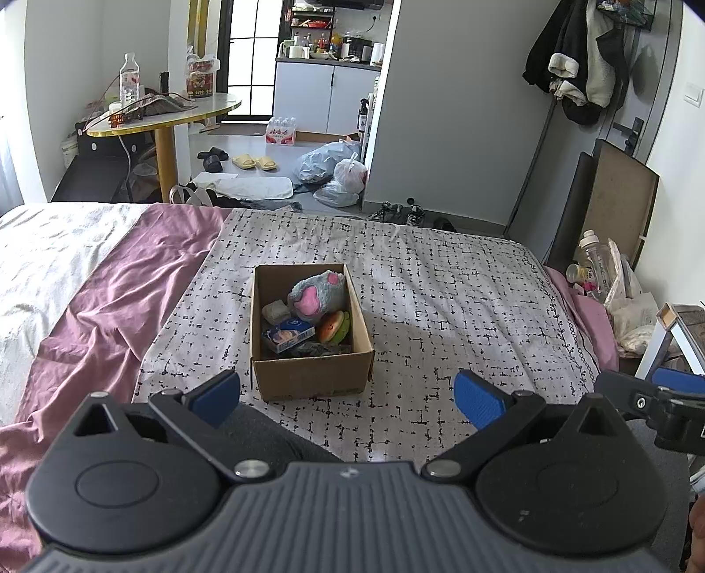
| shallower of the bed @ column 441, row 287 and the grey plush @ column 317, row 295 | the grey plush |
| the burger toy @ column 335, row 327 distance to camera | 0.50 m |
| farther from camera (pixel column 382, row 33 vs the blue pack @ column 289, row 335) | pixel column 382, row 33 |
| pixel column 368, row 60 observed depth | 2.31 m |
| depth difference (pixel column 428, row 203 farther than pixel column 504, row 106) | 0.44 m |
